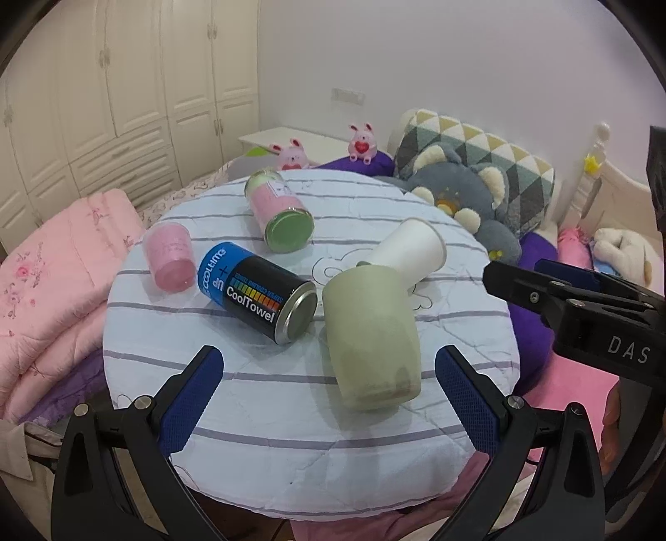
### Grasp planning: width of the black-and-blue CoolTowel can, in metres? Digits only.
0.059

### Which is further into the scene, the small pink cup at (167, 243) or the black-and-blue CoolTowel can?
small pink cup

